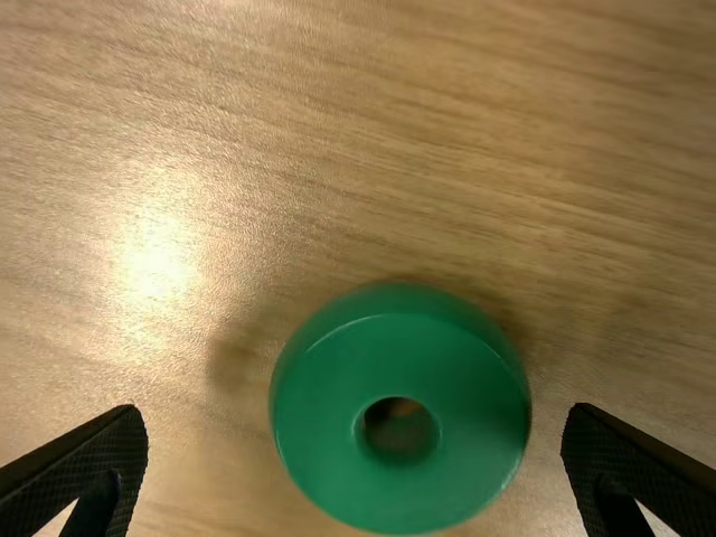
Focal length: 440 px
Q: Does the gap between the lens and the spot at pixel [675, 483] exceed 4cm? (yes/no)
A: yes
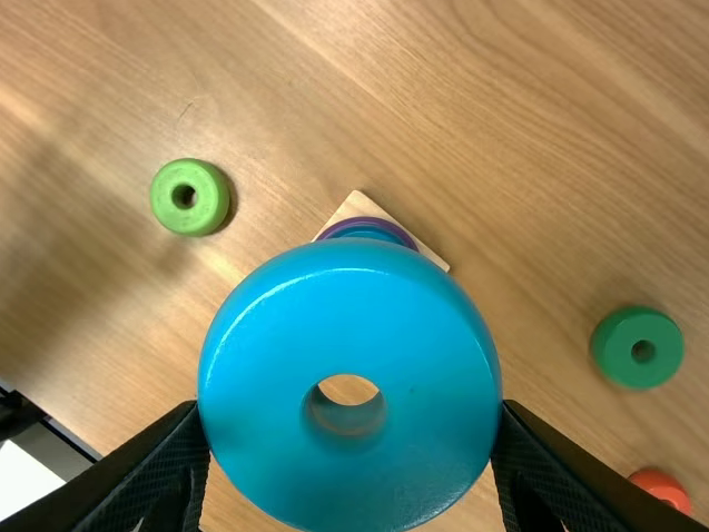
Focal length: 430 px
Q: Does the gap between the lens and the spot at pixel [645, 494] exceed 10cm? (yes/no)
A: no
